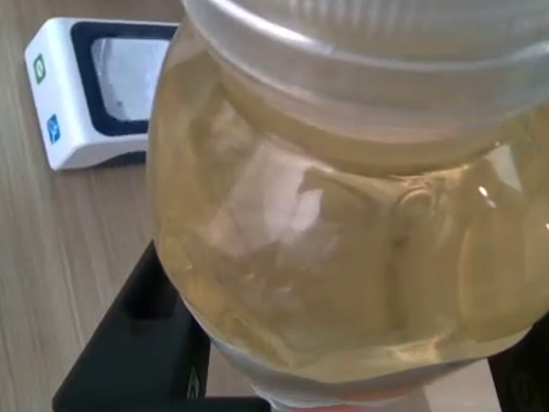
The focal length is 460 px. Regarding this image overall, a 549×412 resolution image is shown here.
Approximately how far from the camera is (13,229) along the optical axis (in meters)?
0.308

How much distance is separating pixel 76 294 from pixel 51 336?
0.031 m

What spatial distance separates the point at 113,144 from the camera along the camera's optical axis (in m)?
0.309

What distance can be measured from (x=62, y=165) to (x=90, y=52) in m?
0.079

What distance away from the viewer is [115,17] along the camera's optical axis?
0.402m

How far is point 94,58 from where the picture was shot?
1.034 ft

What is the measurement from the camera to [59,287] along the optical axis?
31.6cm

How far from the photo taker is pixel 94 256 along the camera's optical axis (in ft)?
1.101

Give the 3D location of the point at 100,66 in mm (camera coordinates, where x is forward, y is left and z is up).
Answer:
(316, 117, 95)

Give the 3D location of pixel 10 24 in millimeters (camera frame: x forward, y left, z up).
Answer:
(342, 193, 133)

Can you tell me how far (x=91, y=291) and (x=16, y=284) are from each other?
1.86 inches

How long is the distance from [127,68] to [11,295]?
0.168 metres

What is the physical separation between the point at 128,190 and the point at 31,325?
4.59 inches

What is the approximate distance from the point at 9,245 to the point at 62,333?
67 millimetres

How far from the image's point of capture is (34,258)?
31.1 cm

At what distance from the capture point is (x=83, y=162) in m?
0.328

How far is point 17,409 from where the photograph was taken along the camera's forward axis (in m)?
0.284

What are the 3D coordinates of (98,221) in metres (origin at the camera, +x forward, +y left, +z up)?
(0.344, 0.128, -0.011)
